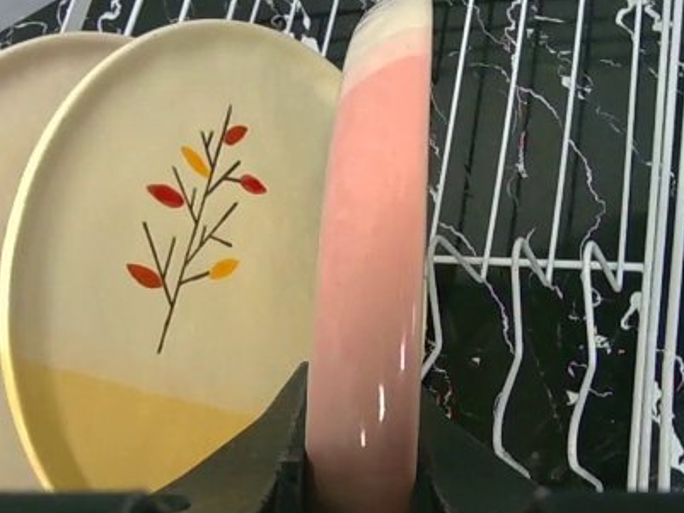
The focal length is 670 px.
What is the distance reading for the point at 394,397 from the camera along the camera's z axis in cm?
9.1

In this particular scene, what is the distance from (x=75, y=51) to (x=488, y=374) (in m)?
0.228

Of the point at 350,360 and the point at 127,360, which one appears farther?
the point at 127,360

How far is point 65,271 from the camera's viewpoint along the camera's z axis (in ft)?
0.624

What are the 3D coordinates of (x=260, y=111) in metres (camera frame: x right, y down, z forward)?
(-0.030, -0.054, 0.254)

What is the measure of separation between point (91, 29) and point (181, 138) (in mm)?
373

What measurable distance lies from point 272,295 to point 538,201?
166mm

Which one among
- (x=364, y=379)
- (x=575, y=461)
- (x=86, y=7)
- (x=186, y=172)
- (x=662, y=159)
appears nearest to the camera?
(x=364, y=379)

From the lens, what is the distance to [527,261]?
0.336 m

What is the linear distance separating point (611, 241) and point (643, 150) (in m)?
0.051

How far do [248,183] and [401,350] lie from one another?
0.166 meters

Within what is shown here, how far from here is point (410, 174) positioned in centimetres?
9.9

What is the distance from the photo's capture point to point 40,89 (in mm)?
242

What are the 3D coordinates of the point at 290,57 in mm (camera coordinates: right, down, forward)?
(-19, -75, 259)

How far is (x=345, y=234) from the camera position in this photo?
0.097 metres

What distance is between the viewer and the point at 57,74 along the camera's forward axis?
0.812 ft

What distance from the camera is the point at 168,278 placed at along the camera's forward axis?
0.717 ft

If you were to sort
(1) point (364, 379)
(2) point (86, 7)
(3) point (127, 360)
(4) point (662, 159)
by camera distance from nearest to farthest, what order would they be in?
1. (1) point (364, 379)
2. (3) point (127, 360)
3. (4) point (662, 159)
4. (2) point (86, 7)

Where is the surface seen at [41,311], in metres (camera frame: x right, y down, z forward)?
(-0.081, 0.015, 0.182)

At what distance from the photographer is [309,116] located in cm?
27.0

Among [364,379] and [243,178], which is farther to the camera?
[243,178]

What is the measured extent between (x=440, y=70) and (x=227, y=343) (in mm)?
239

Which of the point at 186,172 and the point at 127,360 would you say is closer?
the point at 127,360
